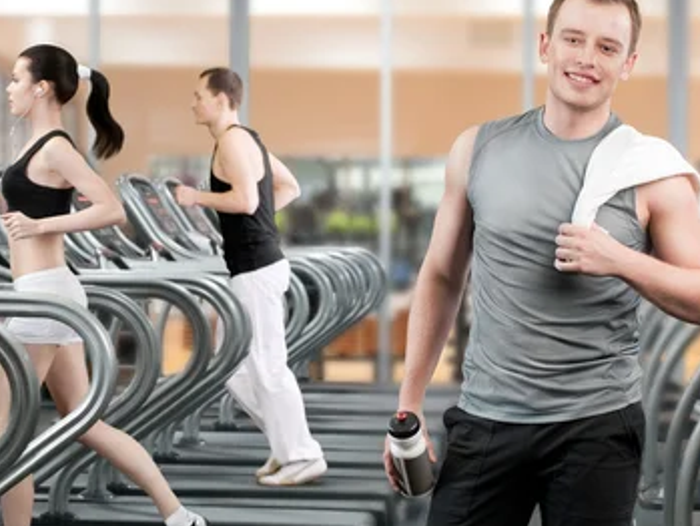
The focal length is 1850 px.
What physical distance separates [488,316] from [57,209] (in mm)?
2025

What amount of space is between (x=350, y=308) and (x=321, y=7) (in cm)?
355

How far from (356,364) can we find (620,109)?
2.41 metres

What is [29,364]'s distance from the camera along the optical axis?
3.37 meters

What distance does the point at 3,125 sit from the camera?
40.6 feet

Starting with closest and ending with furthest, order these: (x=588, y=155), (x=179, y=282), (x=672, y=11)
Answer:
(x=588, y=155) < (x=179, y=282) < (x=672, y=11)

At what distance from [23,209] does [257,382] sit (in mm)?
1690

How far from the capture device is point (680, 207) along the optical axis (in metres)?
2.62

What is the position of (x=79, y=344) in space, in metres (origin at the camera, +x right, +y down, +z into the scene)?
(-0.65, 0.20, 4.45)

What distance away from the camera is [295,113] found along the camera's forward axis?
12.2m

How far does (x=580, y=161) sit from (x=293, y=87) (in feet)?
31.6

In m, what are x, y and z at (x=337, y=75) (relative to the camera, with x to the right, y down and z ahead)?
(-0.08, -1.22, 12.15)

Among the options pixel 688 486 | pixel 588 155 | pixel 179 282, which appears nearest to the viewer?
pixel 588 155

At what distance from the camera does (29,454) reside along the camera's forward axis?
3.94 meters

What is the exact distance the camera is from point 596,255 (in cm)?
244

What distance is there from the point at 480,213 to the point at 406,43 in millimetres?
9539

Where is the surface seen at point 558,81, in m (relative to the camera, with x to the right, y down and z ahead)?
(0.29, -0.26, 2.63)

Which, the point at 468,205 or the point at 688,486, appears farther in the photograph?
the point at 688,486

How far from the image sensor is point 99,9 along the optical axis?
12.1 m

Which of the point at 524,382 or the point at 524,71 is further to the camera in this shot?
the point at 524,71

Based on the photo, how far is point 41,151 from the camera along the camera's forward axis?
4512 mm

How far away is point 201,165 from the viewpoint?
12.1 meters
